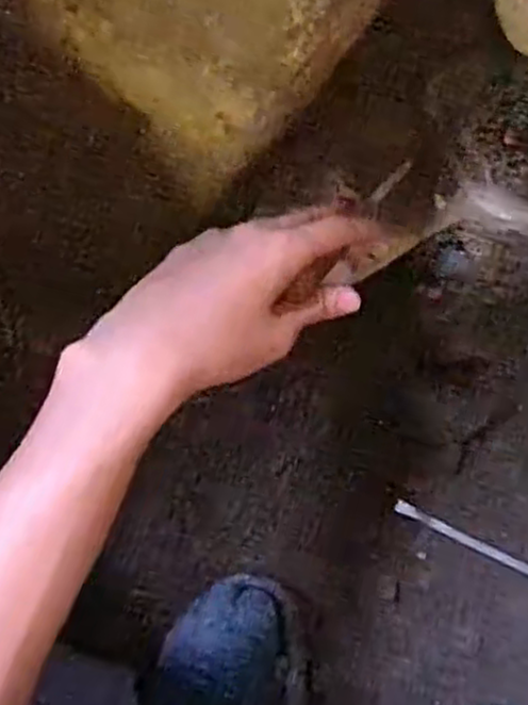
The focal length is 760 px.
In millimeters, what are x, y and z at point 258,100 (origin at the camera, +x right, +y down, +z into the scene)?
(-3, -154, 451)

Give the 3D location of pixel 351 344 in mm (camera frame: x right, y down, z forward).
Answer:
(74, -9, 630)

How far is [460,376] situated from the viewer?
2.041ft

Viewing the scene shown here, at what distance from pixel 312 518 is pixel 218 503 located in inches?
2.90

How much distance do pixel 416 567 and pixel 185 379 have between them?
350mm

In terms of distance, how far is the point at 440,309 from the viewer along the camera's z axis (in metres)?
0.622

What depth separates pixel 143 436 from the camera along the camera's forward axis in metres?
0.337

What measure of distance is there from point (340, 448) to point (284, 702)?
175 millimetres

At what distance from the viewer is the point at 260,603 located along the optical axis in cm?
61.2

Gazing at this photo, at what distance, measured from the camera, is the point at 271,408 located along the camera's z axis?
0.625 metres

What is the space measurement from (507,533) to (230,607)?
0.695ft

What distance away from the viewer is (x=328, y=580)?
0.621 m

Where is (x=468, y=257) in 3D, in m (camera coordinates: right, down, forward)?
(0.170, -0.079, 0.609)

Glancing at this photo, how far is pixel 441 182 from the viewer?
0.549 m

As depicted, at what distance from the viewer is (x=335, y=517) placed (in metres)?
0.628

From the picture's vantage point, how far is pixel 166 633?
1.947 ft

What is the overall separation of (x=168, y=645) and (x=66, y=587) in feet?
0.933
